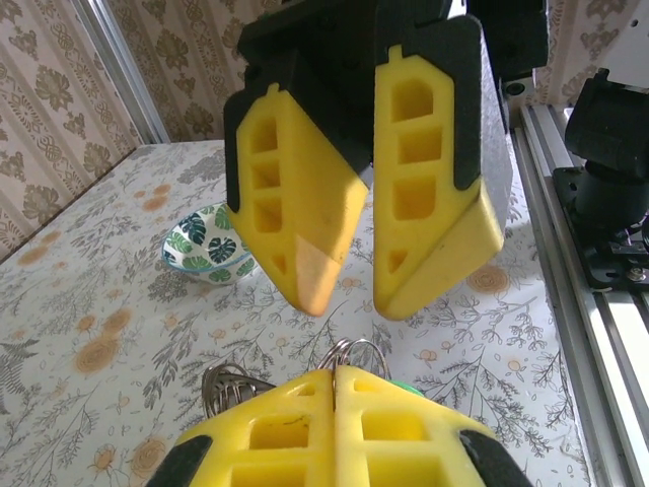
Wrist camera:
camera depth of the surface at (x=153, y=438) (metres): 0.32
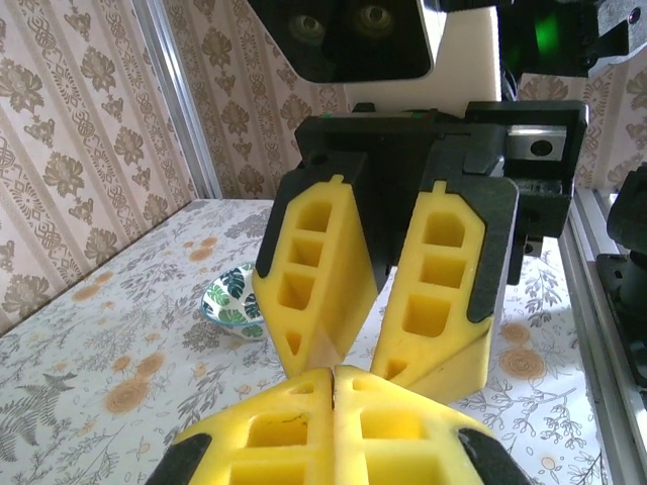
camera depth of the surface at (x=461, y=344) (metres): 0.09
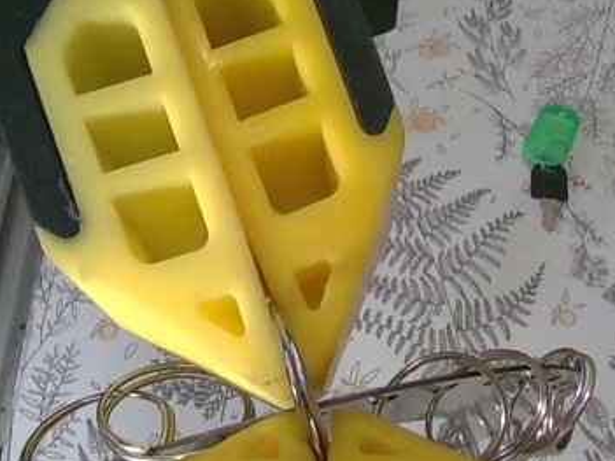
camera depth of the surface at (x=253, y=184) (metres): 0.09
